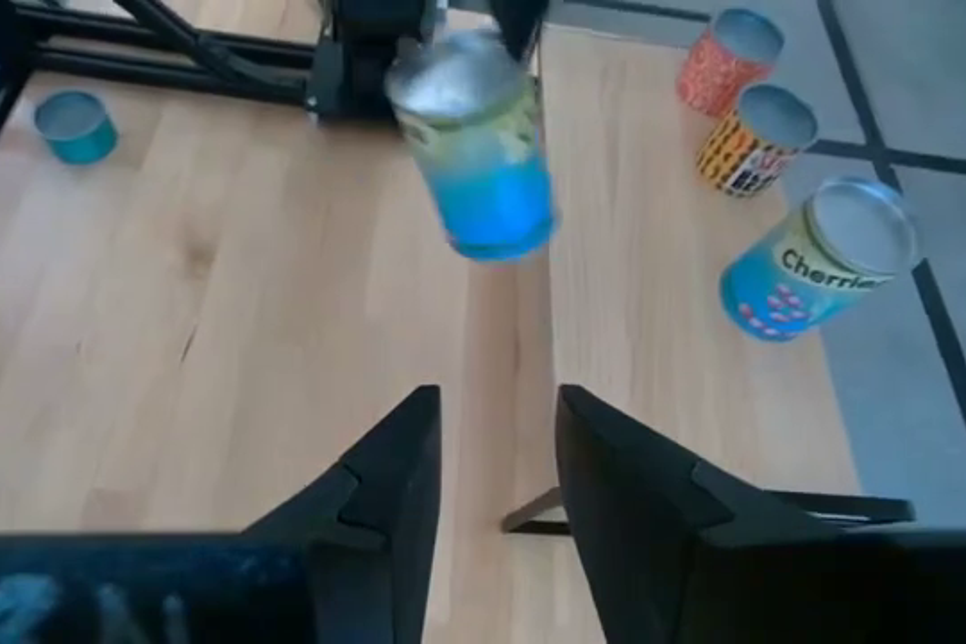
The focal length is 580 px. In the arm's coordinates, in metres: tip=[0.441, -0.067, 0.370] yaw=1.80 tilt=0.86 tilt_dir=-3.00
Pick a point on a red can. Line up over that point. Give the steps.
Red can: at (727, 63)
Spot straight below the gripper: (406, 572)
Offset right in the picture ≈ 0.223 m
Offset up in the picture ≈ 0.350 m
Picture right, in the arm's axes = (cos(yaw), sin(yaw)) = (cos(1.80), sin(1.80)) = (-0.227, 0.974)
Picture up, in the arm's axes = (-sin(yaw), cos(yaw)) = (-0.974, -0.227)
Move = offset right · picture right + offset up · picture up = 0.223 · (-0.227, 0.974) + 0.350 · (-0.974, -0.227) = (-0.392, 0.138) m
Target = tip + move = (0.441, -0.067) + (-0.392, 0.138) = (0.049, 0.071) m
Length of the move = √((-0.392)² + 0.138²) = 0.416 m
Lined up to begin with (within 0.02 m)? 0.416 ≥ 0.02, so no
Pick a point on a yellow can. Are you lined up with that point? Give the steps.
Yellow can: at (754, 144)
Spot straight below the gripper: (406, 572)
Offset right in the picture ≈ 0.226 m
Offset up in the picture ≈ 0.267 m
Picture right, in the arm's axes = (cos(yaw), sin(yaw)) = (cos(1.80), sin(1.80)) = (-0.227, 0.974)
Picture up, in the arm's axes = (-sin(yaw), cos(yaw)) = (-0.974, -0.227)
Move = offset right · picture right + offset up · picture up = 0.226 · (-0.227, 0.974) + 0.267 · (-0.974, -0.227) = (-0.311, 0.160) m
Target = tip + move = (0.441, -0.067) + (-0.311, 0.160) = (0.130, 0.093) m
Length of the move = √((-0.311)² + 0.160²) = 0.350 m
Lined up (within 0.02 m)? 0.350 ≥ 0.02, so no
